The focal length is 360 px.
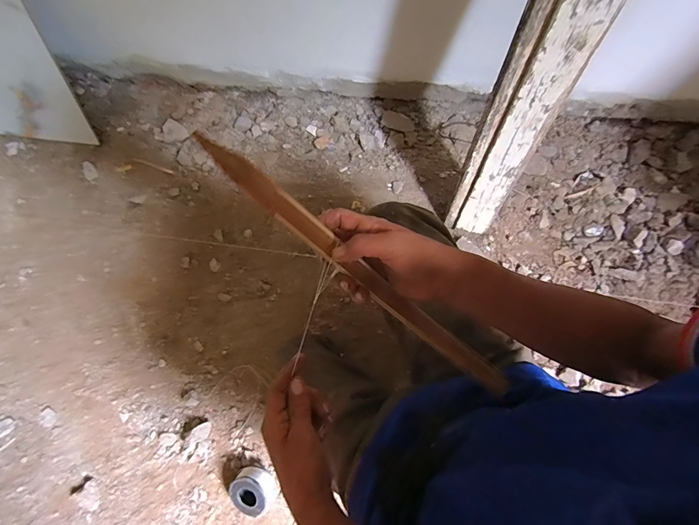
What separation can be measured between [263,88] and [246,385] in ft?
2.659

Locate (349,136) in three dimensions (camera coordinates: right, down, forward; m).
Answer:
(0.001, -0.362, 1.027)

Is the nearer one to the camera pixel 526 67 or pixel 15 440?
pixel 526 67

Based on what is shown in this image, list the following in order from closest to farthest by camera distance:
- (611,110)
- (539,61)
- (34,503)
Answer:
(539,61) < (34,503) < (611,110)

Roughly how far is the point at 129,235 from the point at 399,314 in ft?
2.847

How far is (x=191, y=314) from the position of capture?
90.5 cm

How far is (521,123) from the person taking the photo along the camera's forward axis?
614 millimetres

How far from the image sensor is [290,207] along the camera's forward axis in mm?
369

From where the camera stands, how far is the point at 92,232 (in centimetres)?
97.2

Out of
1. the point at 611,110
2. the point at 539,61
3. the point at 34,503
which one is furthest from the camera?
the point at 611,110

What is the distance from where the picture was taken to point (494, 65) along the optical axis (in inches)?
32.69

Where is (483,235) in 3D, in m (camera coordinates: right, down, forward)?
(0.345, -0.070, 0.919)

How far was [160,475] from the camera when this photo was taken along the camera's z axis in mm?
798

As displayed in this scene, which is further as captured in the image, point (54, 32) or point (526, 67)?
point (54, 32)

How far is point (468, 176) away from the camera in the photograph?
2.477 feet

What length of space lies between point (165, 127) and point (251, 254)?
1.520 feet

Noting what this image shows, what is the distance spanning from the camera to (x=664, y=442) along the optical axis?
23.0cm

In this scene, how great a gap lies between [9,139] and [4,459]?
0.878 meters

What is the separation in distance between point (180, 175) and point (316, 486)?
2.914ft

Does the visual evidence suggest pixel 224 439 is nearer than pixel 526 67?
No

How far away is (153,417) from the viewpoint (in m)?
0.836

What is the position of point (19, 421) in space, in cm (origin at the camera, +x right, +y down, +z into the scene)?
(-79.4, 38.2, 86.1)

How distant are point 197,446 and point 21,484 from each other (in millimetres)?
427
